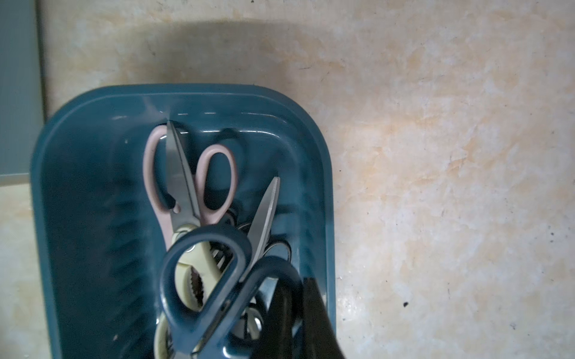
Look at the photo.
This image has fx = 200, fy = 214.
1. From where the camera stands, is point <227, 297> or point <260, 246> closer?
point <227, 297>
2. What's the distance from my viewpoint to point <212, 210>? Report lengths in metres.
about 0.18 m
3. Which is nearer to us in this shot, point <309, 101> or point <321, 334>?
point <321, 334>
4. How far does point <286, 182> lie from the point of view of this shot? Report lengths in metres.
about 0.18 m
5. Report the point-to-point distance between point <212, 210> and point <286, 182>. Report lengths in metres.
about 0.07 m
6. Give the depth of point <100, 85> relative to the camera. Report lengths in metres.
about 0.17 m
